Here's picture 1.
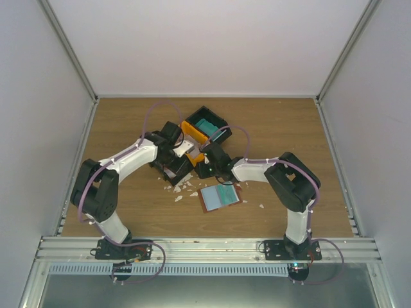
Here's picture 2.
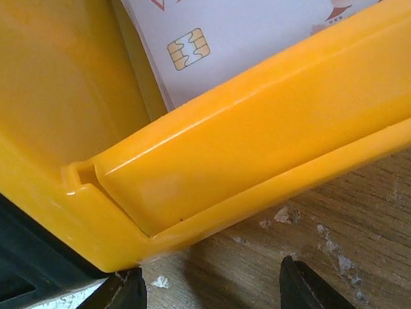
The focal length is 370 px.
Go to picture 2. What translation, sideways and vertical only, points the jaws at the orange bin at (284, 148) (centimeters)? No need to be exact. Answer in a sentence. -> Getting the TCP in line with the orange bin at (284, 148) takes 1 centimeter to the right and 4 centimeters up.
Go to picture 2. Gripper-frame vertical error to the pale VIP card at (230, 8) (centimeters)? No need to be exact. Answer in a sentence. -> In the eye-in-hand camera, the up/down gap between the gripper's aim and the pale VIP card at (230, 8) is 6 centimeters up.
